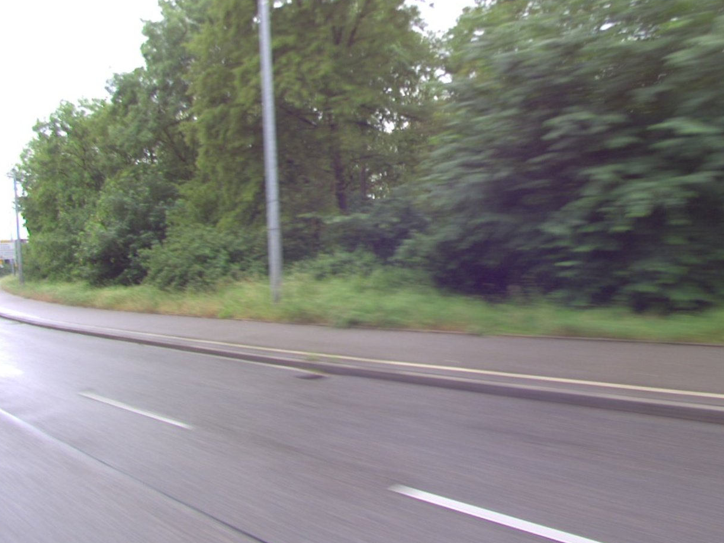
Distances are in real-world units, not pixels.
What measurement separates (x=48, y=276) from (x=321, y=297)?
33.3 m

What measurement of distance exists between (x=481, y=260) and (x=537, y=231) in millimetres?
3056

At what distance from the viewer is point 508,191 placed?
12.5 meters

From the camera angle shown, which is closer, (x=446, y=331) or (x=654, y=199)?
(x=654, y=199)

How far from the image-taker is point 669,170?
36.8 feet

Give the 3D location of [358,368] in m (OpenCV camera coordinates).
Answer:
(-0.05, 1.45, 9.07)

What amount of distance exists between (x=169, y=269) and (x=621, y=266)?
17.1 m

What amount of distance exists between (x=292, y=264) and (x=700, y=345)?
51.2ft

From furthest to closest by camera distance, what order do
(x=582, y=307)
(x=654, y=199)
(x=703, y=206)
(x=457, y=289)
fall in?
(x=457, y=289) → (x=582, y=307) → (x=703, y=206) → (x=654, y=199)

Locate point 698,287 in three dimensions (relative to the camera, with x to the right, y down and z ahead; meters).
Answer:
(5.59, 0.26, 9.57)

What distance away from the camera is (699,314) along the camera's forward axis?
9.65 meters

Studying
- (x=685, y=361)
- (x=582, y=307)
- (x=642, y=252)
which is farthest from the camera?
(x=582, y=307)

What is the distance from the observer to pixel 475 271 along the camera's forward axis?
14.9 meters

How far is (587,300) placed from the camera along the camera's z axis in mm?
10538

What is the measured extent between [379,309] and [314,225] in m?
10.2

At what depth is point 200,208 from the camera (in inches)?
1063

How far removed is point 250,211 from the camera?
25.7 metres

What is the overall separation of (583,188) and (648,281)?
2.54 m

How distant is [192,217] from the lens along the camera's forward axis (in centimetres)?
2628

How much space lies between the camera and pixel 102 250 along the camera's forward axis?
2817 centimetres

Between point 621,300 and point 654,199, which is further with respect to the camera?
point 621,300

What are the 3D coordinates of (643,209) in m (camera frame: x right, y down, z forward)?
(4.19, -0.89, 8.61)

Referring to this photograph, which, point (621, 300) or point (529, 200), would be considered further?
point (529, 200)
